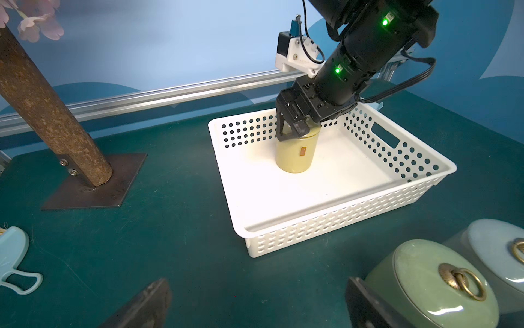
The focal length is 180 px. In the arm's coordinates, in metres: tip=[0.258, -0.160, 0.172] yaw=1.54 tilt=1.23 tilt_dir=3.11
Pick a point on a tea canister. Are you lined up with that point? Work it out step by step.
Tea canister: at (295, 156)
Where the gripper would land, going straight down: below the image
Offset right in the image ≈ 0.068 m
Offset up in the image ≈ 0.233 m
Image right, in the arm's axes = (cos(yaw), sin(yaw)) = (cos(1.54), sin(1.54)) = (0.031, 1.000)
Image up, in the arm's axes = (-sin(yaw), cos(yaw)) = (-1.000, 0.031)
Move = offset right · image right + offset up · image up = 0.068 · (0.031, 1.000) + 0.233 · (-1.000, 0.031) = (-0.231, 0.075) m
Goal = tip + move = (0.258, -0.160) + (-0.231, 0.075) = (0.027, -0.085) m
Distance to move = √((-0.231)² + 0.075²) = 0.243 m
Lined up (within 0.02 m)? 0.243 ≥ 0.02, so no
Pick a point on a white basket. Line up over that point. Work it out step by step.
White basket: at (338, 223)
Where the gripper would land, going straight down: below the image
Offset right in the image ≈ 0.120 m
Offset up in the image ≈ 0.115 m
Image right, in the arm's axes = (cos(yaw), sin(yaw)) = (cos(1.54), sin(1.54)) = (0.031, 1.000)
Image up, in the arm's axes = (-sin(yaw), cos(yaw)) = (-1.000, 0.031)
Move = offset right · image right + offset up · image up = 0.120 · (0.031, 1.000) + 0.115 · (-1.000, 0.031) = (-0.111, 0.124) m
Goal = tip + move = (0.258, -0.160) + (-0.111, 0.124) = (0.147, -0.036) m
Distance to move = √((-0.111)² + 0.124²) = 0.166 m
Lined up before the move (within 0.02 m)? 0.166 ≥ 0.02, so no
